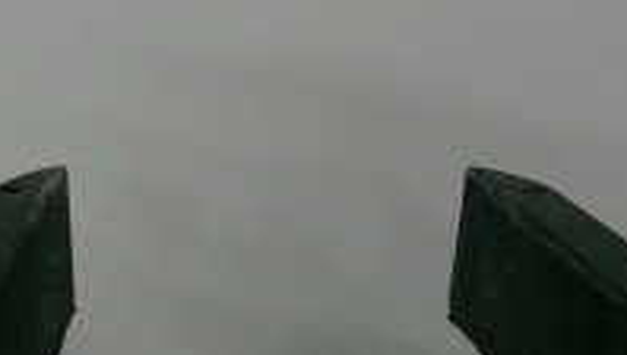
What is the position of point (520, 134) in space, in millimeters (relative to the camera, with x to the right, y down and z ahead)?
(46, -10, 164)

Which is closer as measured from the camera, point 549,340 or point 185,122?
point 549,340

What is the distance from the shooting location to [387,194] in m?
0.15

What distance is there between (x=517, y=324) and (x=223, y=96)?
0.09 meters

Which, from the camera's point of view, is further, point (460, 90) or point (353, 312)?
point (460, 90)

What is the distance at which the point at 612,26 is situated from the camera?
189 mm

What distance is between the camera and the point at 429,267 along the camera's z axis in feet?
0.47

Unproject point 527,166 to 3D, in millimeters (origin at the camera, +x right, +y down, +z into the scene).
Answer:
(46, -2, 159)

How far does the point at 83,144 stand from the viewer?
15.0 cm

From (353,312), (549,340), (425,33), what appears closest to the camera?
(549,340)

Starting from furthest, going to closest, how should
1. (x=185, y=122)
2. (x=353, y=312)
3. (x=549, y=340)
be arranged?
(x=185, y=122) → (x=353, y=312) → (x=549, y=340)

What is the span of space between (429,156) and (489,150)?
1.4 cm

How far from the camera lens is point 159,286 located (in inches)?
5.21

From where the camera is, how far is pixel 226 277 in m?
0.14

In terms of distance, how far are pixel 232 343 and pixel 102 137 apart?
0.06 metres

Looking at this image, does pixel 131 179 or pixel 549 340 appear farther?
pixel 131 179

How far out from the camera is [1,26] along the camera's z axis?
0.555 ft

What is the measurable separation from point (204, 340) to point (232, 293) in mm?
11

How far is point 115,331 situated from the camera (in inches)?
4.97

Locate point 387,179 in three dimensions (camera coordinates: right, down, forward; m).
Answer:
(0.015, 0.000, 0.153)

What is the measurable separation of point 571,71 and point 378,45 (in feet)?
0.15

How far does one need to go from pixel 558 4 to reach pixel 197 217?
0.12 metres

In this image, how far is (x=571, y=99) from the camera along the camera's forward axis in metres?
0.17
